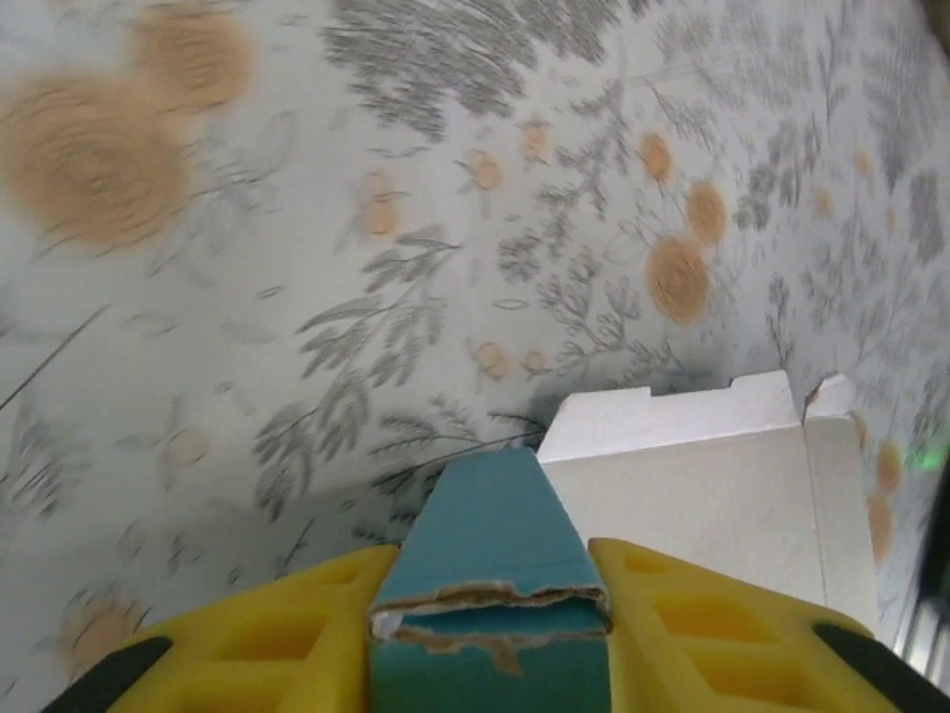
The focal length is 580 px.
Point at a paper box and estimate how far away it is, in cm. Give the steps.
Position in the image: (490, 620)
Endpoints: (386, 580), (600, 580)
Span in the image = 600 - 386 = 214 px
Actual span ≈ 2.7 cm
Depth = focal length * actual span / span in the image = 580 * 2.7 / 214 = 7.3 cm
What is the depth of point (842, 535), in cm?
24.8
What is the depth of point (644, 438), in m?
0.215
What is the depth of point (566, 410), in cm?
20.1
